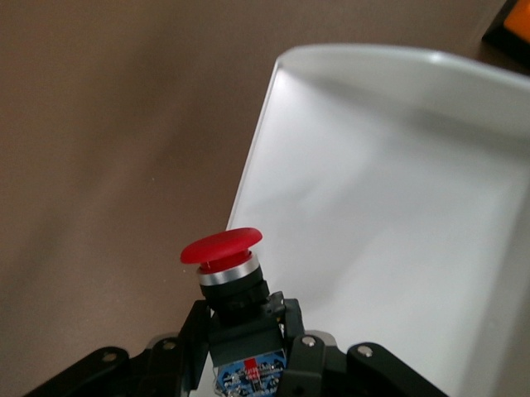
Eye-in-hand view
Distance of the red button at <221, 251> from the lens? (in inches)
About 5.5in.
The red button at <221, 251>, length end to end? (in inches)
I make the red button at <221, 251> about 1.4in.
